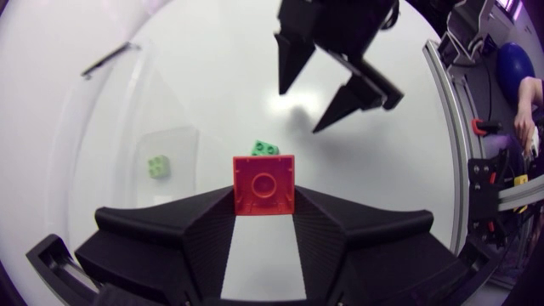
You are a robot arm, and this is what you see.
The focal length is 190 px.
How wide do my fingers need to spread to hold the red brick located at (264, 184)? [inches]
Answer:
roughly 1.3 inches
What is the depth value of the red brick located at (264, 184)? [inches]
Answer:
roughly 4.0 inches
